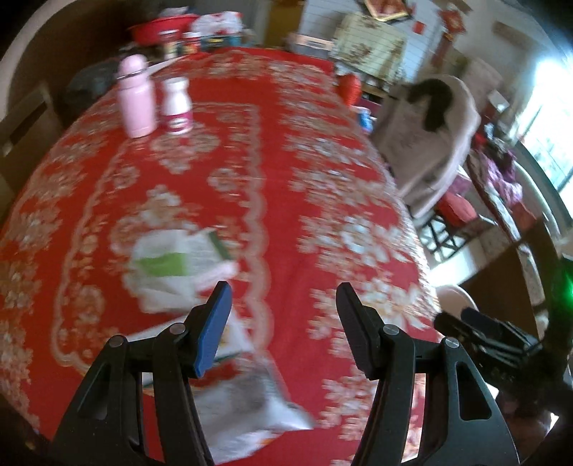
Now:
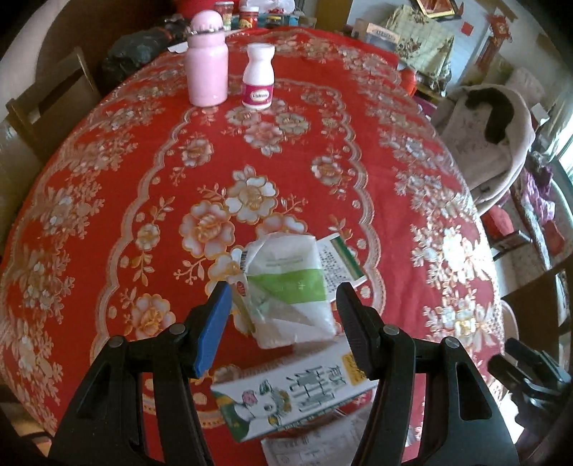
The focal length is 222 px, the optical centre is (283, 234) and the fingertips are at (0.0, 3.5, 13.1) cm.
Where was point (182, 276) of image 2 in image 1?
[109, 270]
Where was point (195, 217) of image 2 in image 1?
[120, 227]
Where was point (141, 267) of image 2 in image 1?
[84, 266]
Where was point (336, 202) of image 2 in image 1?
[226, 204]
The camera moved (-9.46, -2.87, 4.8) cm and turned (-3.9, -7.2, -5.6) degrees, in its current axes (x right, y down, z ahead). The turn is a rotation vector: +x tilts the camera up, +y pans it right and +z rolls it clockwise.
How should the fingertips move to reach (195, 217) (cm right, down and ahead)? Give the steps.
In image 1: (120, 227)
Lens distortion: too large to triangulate
Depth by eye ≈ 21.4 cm
Right of the camera ≈ -9.0 cm
Down from the camera ≈ -1.7 cm
From the fingertips = (right, down, depth) − fingertips = (-9.0, -1.7, 21.4) − (0.0, 3.5, 13.1) = (-9.0, -5.2, 8.3) cm
Would the fingertips close on that exact spot? no
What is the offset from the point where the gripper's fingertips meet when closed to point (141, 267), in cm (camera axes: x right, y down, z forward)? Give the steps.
In image 1: (84, 266)
Lens distortion: large, but it mostly cancels out here
Without the rotation = (84, 266) rotated by (3.9, 7.2, 5.6) degrees = (129, 232)
Shift in y = 232 − 267 = -35 px
Pixels from centre = 232 − 234 = -2 px
Depth = (focal length × move down − pixels from centre × move ahead) / shift = (222 × (-2.87) − (-2) × 4.8) / (-35) = (-637.14 − (-9.6)) / (-35) = -627.54 / (-35) = 17.9 cm
Right of the camera ≈ -13.5 cm
Down from the camera ≈ 3.2 cm
From the fingertips = (right, down, depth) − fingertips = (-13.5, 3.2, 17.9) − (0.0, 3.5, 13.1) = (-13.5, -0.3, 4.8) cm
Would the fingertips close on that exact spot? no
